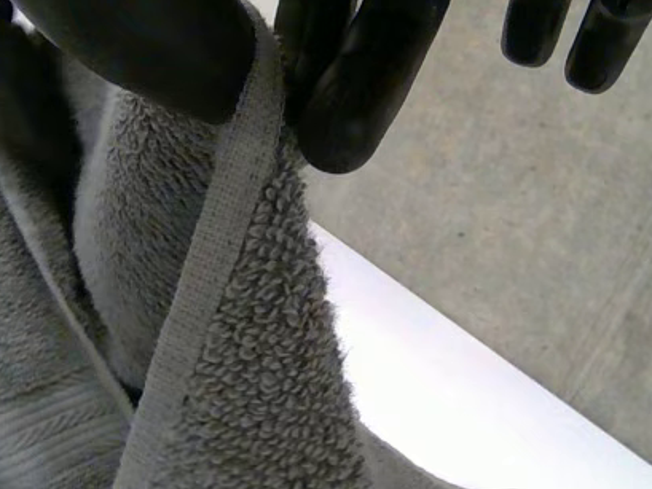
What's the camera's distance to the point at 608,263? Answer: The camera is 26.0 inches from the point at 608,263.
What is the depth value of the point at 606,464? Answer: Roughly 22.7 inches.
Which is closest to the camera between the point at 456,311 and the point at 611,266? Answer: The point at 611,266 is closer to the camera.
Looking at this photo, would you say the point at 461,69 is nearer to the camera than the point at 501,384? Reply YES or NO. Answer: NO
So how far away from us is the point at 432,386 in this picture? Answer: 22.9 inches or so.
